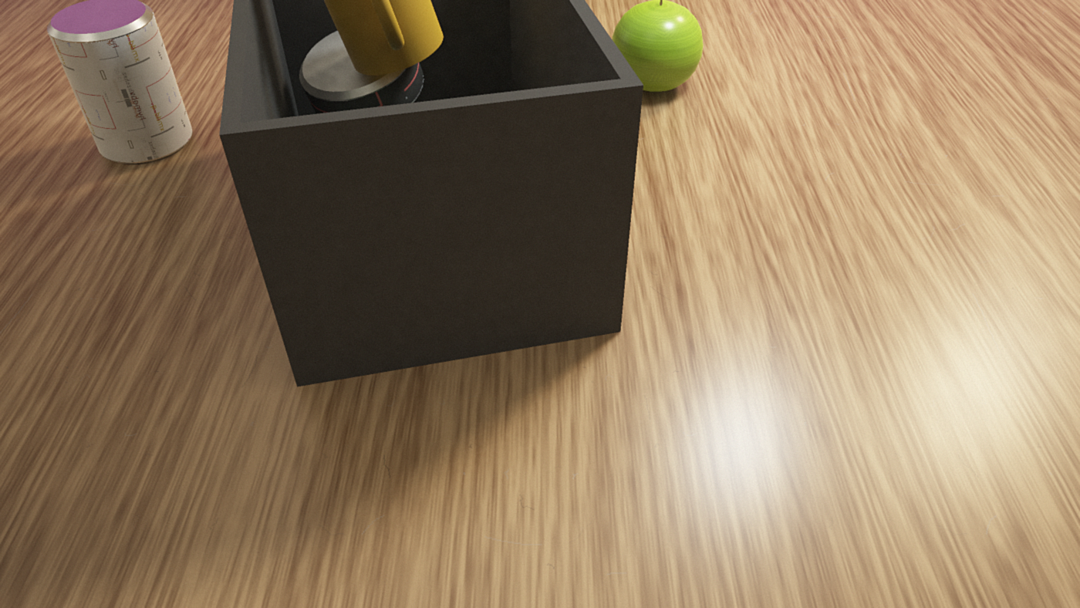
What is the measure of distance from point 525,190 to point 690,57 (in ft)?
1.13

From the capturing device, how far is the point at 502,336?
490 mm

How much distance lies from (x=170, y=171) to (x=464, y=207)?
346mm

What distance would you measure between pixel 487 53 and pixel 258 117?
0.944 feet

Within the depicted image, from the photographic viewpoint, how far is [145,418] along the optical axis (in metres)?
0.46

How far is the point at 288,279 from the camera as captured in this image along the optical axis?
42.5 cm

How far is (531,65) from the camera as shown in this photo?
1.993 ft

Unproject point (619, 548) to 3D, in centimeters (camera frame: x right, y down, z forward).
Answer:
(3.9, 12.1, 40.0)

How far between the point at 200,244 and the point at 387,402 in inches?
8.41

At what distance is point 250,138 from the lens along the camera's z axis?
368mm

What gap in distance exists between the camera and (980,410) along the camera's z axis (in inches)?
18.26

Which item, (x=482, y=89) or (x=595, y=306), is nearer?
(x=595, y=306)

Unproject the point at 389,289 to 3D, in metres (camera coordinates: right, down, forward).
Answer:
(-0.083, -0.008, 0.445)

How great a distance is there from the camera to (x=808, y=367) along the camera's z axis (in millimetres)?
489

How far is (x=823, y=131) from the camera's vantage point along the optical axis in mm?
690

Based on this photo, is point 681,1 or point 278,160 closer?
point 278,160
